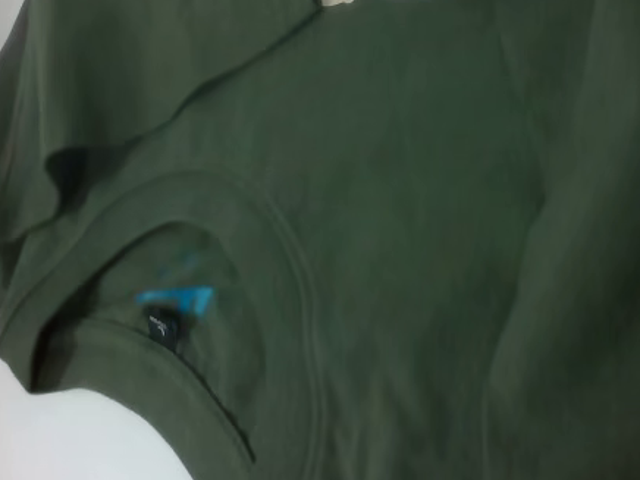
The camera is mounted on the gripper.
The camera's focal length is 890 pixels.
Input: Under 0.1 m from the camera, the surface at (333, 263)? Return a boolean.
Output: false
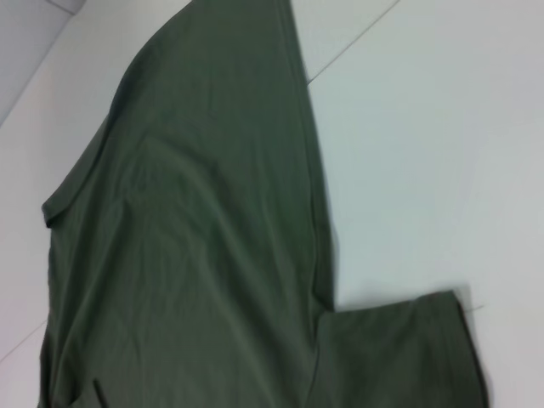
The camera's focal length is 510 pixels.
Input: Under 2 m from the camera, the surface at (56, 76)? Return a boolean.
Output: true
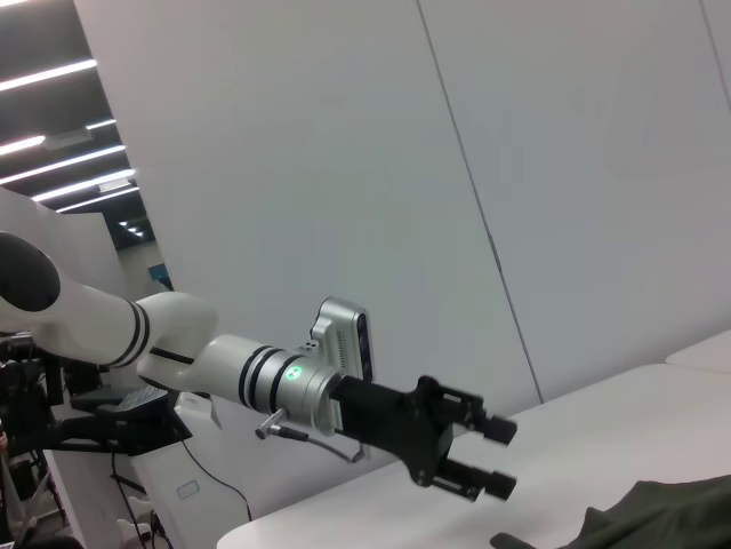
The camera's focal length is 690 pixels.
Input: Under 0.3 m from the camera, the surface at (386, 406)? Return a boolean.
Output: false
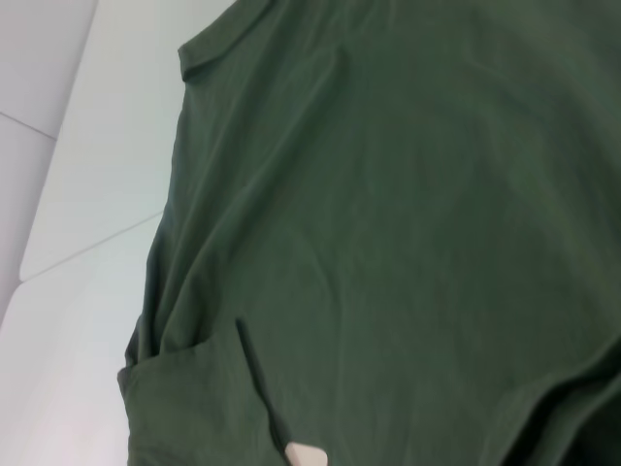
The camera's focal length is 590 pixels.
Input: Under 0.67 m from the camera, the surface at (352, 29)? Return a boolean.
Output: true
